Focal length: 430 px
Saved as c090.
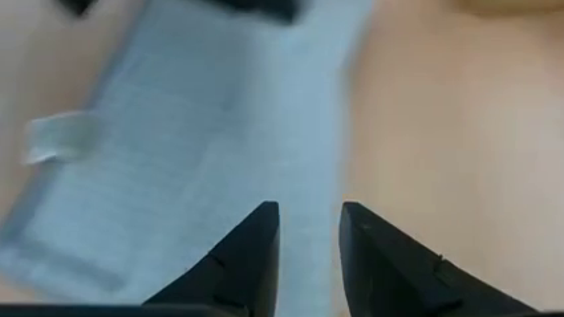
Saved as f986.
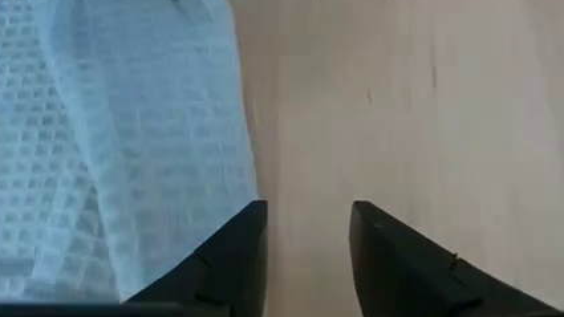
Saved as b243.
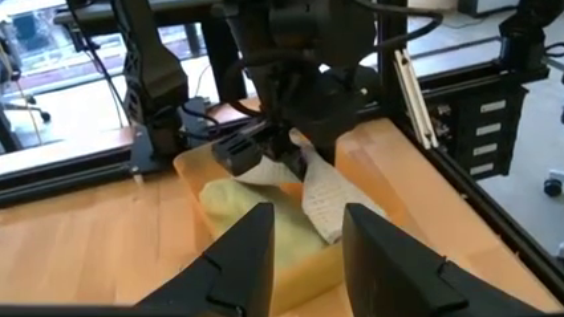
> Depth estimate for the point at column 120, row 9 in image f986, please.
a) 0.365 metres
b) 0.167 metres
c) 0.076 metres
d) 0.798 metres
b
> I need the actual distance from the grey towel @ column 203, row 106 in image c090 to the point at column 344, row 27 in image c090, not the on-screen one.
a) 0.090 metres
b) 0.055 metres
a
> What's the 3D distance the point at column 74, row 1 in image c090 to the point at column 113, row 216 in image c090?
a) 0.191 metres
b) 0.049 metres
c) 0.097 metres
c
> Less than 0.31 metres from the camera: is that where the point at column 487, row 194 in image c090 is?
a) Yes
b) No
a
